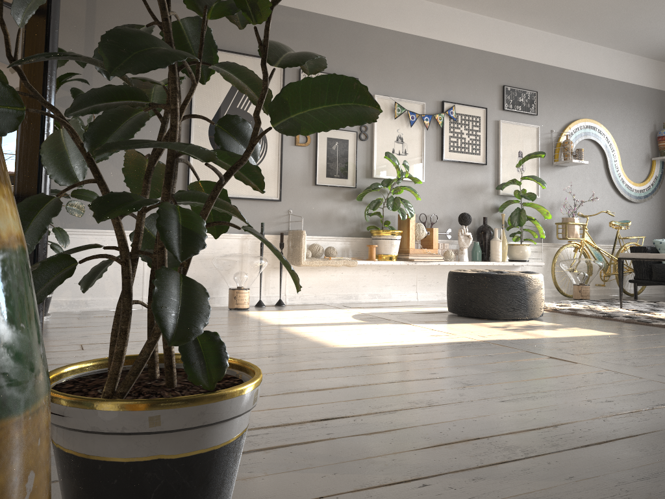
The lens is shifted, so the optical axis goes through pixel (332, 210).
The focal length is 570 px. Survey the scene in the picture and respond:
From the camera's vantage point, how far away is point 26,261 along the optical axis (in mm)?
349

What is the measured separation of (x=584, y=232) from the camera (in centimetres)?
632

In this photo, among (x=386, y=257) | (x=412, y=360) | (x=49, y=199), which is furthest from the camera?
(x=386, y=257)

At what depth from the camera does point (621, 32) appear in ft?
21.3

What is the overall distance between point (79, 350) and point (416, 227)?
130 inches

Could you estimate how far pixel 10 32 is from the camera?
56.2 inches

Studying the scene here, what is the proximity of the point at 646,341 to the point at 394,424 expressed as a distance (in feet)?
7.66

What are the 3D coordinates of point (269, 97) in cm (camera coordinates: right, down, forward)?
(-13, -22, 113)

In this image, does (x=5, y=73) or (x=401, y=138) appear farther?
(x=401, y=138)

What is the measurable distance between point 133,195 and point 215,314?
342cm

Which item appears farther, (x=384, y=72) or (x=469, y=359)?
(x=384, y=72)

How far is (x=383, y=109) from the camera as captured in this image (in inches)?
216

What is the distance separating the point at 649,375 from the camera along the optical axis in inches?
94.6

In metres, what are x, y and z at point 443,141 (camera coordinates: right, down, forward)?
(1.12, -0.69, 5.79)

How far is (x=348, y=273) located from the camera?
525cm

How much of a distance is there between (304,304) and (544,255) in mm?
2962

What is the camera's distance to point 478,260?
18.7 feet

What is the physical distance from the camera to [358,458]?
1.41 meters

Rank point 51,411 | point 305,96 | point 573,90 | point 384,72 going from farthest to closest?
point 573,90 → point 384,72 → point 305,96 → point 51,411

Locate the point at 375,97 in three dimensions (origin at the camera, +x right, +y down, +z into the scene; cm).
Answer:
(41, -106, 543)

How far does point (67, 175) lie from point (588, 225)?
21.4 feet

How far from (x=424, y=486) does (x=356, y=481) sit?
0.15 metres
